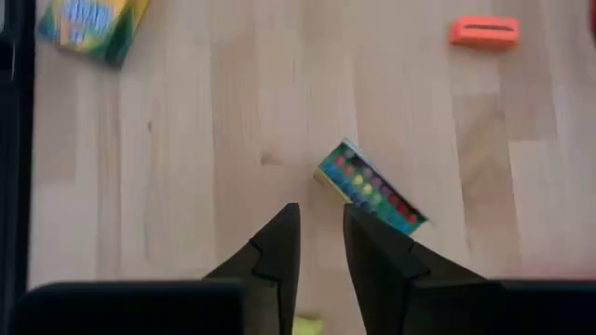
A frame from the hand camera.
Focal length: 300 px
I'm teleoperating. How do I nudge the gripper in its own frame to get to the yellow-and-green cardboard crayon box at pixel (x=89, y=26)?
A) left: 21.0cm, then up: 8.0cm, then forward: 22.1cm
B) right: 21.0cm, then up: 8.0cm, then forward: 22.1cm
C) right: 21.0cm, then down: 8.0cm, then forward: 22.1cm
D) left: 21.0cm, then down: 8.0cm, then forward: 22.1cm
A
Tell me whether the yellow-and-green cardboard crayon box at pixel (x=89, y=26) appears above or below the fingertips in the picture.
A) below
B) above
B
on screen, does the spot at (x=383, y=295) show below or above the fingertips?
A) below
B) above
A
